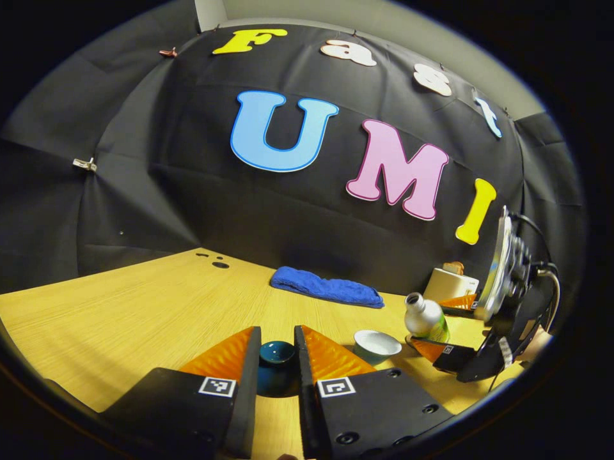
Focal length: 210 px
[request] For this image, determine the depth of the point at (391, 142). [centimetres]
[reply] 64.0 centimetres
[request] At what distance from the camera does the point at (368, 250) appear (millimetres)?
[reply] 720 millimetres
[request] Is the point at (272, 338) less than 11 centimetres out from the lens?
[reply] No
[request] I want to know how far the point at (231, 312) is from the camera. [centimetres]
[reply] 32.1 centimetres
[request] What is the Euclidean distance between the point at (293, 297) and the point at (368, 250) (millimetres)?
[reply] 351 millimetres
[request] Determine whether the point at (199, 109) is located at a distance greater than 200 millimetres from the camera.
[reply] Yes
